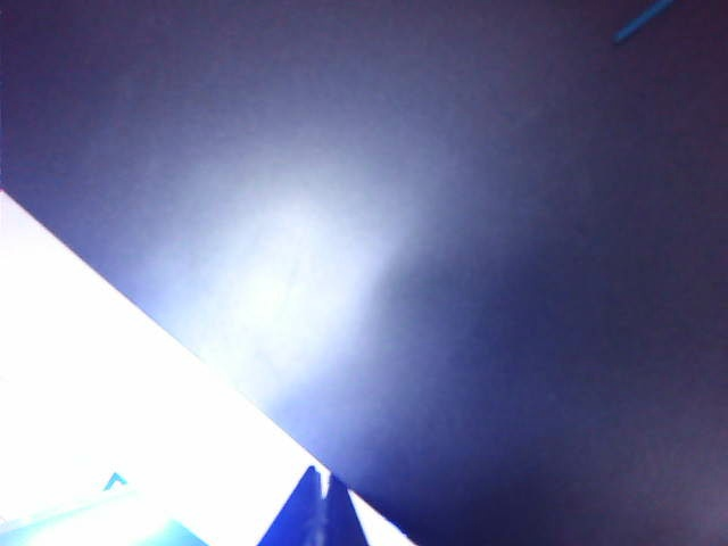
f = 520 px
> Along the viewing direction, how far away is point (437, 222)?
about 9.2 cm
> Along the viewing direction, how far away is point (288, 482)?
about 16.9 cm
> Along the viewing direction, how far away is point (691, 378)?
about 8.4 cm
